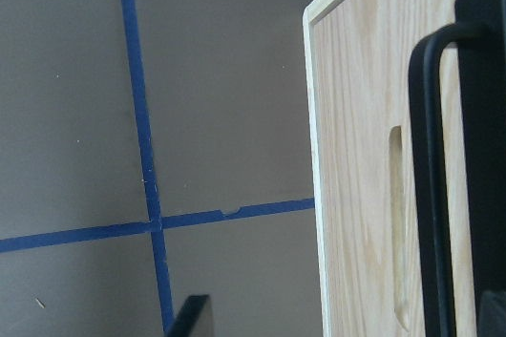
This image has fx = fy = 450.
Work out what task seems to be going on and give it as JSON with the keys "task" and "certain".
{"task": "possibly reaching for or handling the wooden object with the black handle", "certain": false}
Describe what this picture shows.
A grey surface marked with crossing blue lines lies beside a light wooden panel with a pale edge, a long slot and a black bar-shaped handle.
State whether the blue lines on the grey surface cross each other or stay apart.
The blue lines cross each other.
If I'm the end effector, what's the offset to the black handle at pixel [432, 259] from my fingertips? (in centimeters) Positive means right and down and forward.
(+3.4, -1.3, +1.6)
